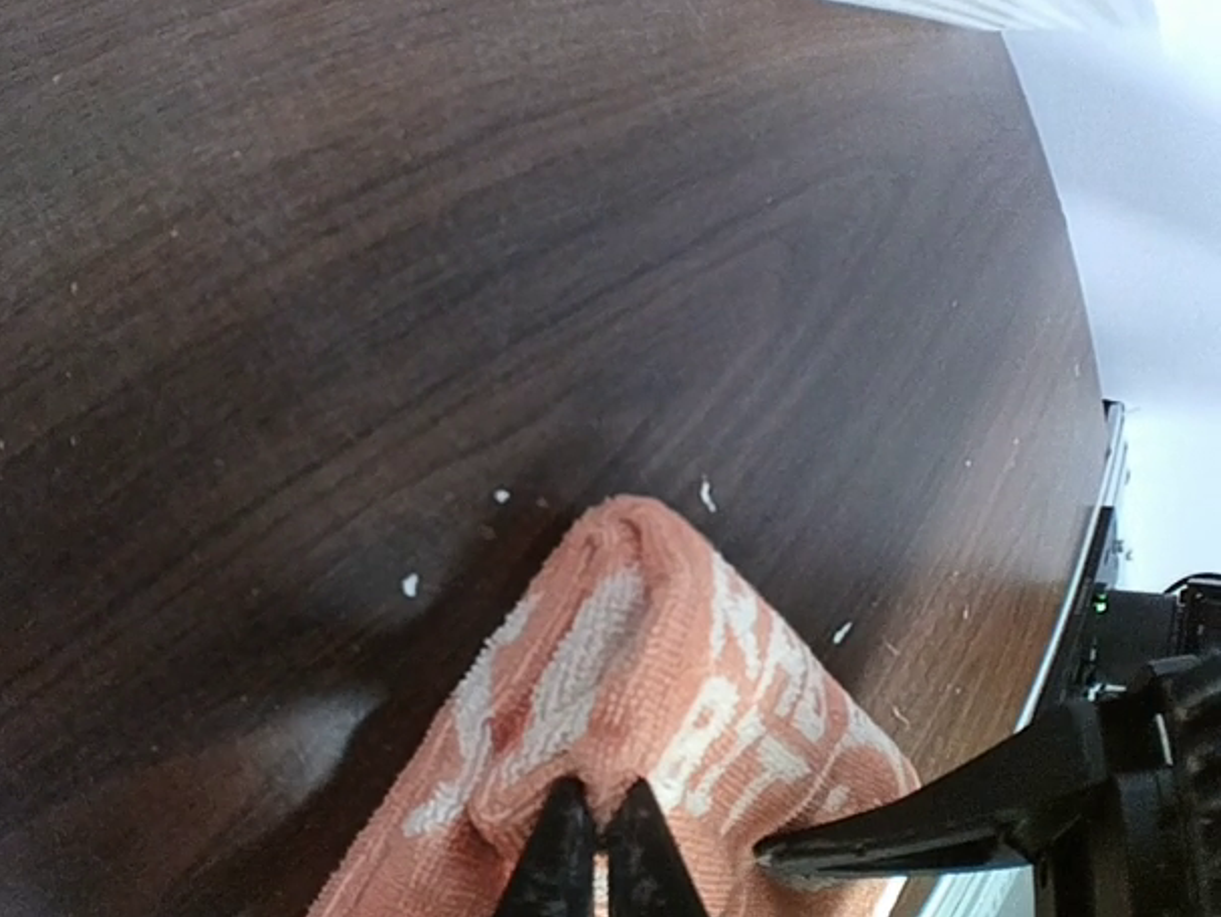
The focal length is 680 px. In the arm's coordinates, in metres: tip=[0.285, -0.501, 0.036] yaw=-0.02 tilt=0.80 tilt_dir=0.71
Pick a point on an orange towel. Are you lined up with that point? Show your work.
Orange towel: pixel (641, 666)
Where the gripper would land if lowered straight down: (513, 758)
Offset right in the picture: about 0.001 m
Offset up in the picture: about 0.024 m
Picture right, in the arm's axes = (cos(yaw), sin(yaw)) = (cos(-0.02), sin(-0.02)) = (1.000, -0.020)
Picture up, in the arm's axes = (-sin(yaw), cos(yaw)) = (0.020, 1.000)
Move = offset right * picture right + offset up * picture up = 0.001 * (1.000, -0.020) + 0.024 * (0.020, 1.000) = (0.001, 0.024) m
Goal = tip + move = (0.285, -0.501) + (0.001, 0.024) = (0.286, -0.477) m
Length of the move = sqrt(0.001^2 + 0.024^2) = 0.024 m
Lined up (within 0.02 m)? 0.024 >= 0.02, so no
